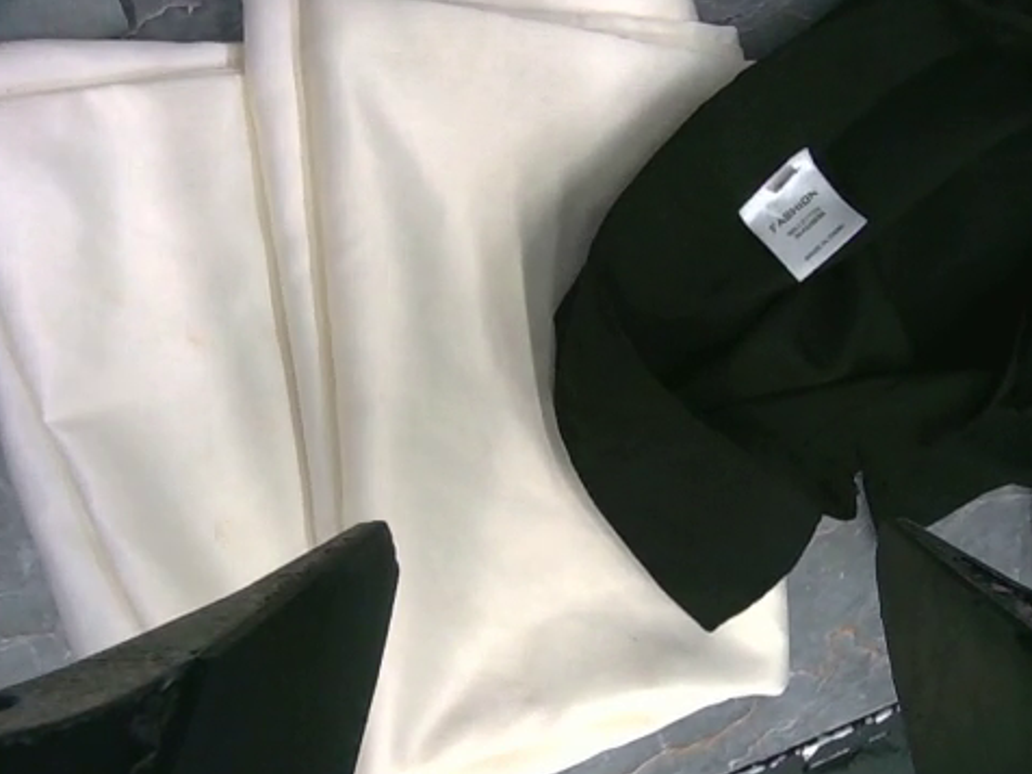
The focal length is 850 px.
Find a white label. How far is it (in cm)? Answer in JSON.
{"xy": [796, 215], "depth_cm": 27.4}
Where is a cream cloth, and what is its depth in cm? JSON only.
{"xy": [267, 287], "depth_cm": 23.0}
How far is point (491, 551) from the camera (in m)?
0.262
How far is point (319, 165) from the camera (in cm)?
22.4
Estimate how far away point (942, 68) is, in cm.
27.7
